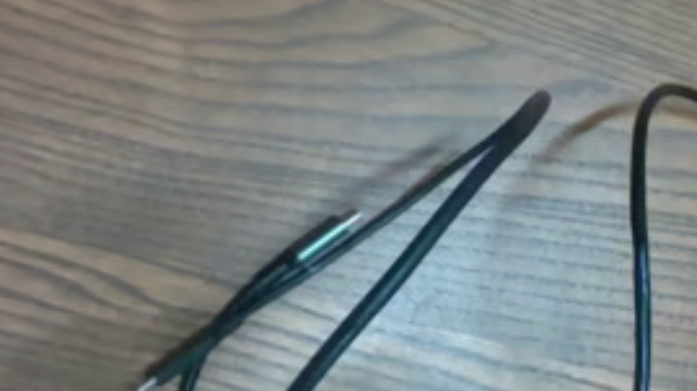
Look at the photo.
Input: How far off is pixel (638, 81) from whoever took this picture? I need it in m.
Output: 0.350 m
Input: What's the range from the camera to pixel (348, 278)? I need it in m.
Output: 0.325 m
Input: Let me know whether pixel (283, 330) is farther from the camera than 0.6 m.
Output: no
Input: Tell me the distance between the camera and pixel (693, 146). I need it in m.
Output: 0.347 m
